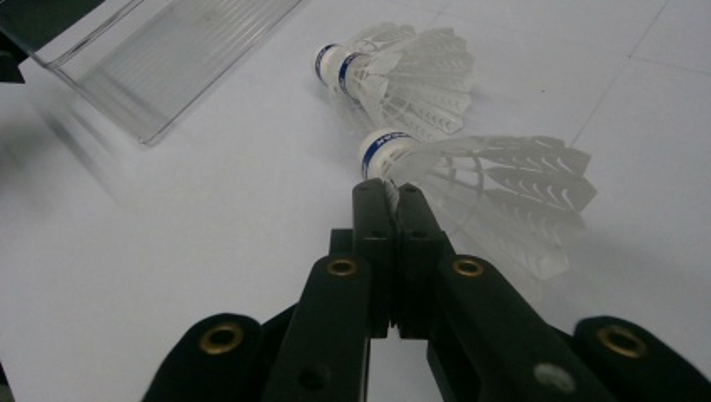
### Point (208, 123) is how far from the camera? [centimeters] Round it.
That's 26 centimeters.

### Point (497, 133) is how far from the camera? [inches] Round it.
8 inches, roughly.

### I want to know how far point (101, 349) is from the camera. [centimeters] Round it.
Around 19 centimeters.

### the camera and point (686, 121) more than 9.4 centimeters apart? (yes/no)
yes

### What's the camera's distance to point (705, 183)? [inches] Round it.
Roughly 6 inches.

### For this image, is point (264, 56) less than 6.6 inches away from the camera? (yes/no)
no

